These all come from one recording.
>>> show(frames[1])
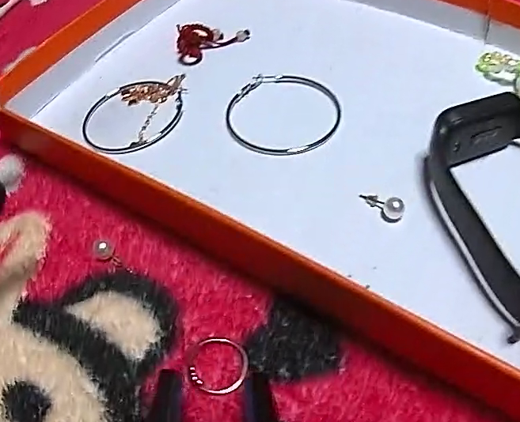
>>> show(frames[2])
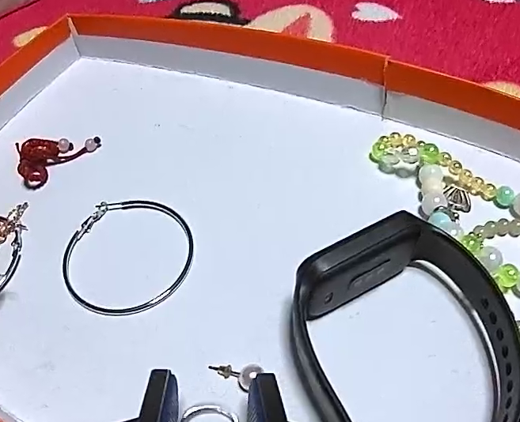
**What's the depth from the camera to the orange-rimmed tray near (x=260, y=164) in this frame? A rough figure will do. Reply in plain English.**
About 0.20 m.

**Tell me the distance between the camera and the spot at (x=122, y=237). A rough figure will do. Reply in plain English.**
The depth is 0.18 m.

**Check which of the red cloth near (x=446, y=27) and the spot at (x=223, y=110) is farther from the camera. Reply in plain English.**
The red cloth near (x=446, y=27), I'd say.

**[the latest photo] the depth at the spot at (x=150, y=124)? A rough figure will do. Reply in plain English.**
0.22 m, roughly.

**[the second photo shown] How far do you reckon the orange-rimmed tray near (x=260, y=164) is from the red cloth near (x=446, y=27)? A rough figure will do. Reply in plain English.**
The distance is about 0.18 m.

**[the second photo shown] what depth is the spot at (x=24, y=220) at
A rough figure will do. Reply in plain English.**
Close to 0.19 m.

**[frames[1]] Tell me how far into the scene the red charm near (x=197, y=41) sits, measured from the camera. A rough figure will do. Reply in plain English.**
Close to 0.25 m.

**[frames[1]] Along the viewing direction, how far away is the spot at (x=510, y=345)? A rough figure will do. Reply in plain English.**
0.14 m.

